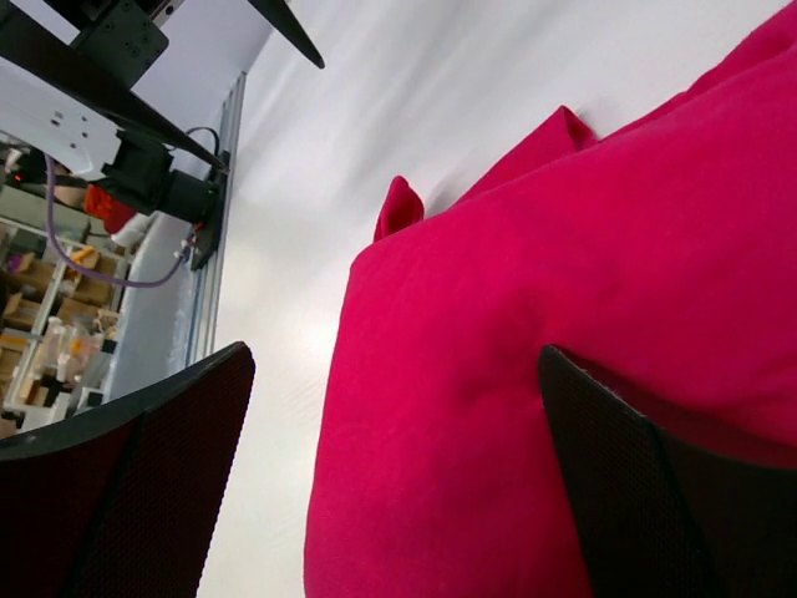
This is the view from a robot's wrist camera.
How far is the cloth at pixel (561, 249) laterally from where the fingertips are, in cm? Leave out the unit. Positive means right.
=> 5.2
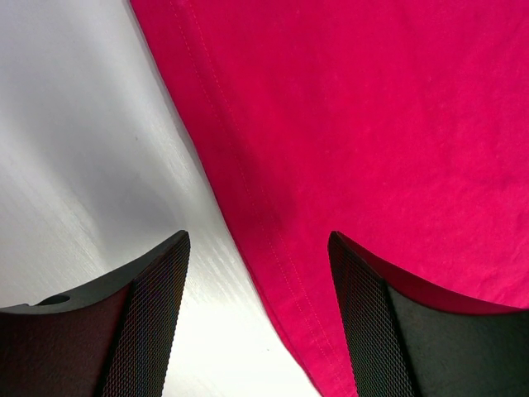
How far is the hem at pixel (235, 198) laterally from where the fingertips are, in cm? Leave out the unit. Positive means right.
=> -1.1
